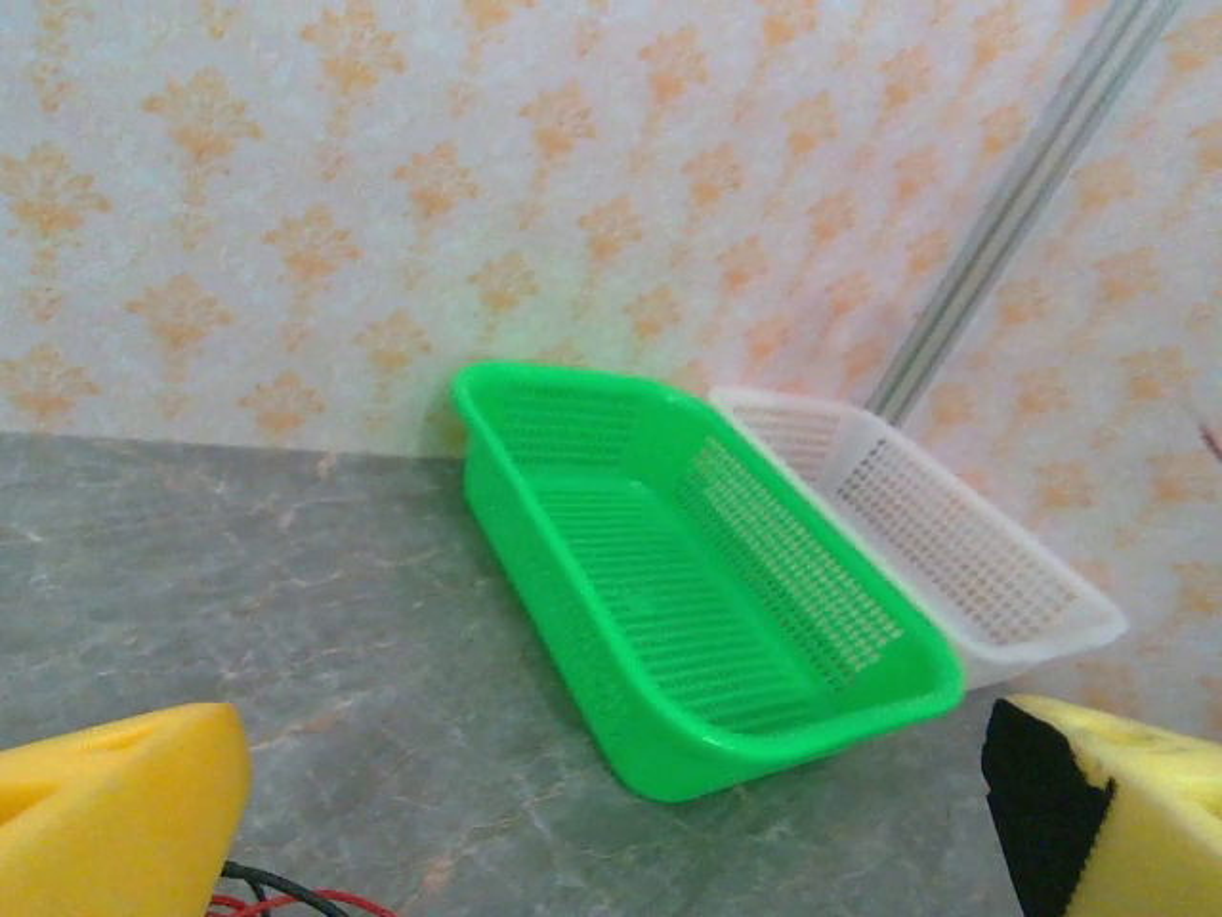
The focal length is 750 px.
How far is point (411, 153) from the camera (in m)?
0.491
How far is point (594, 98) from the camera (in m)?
0.522
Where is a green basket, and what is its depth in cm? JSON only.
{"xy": [802, 736], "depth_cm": 37.2}
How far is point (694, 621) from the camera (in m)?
0.569
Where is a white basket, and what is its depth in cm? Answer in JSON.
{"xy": [1039, 621], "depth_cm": 67.8}
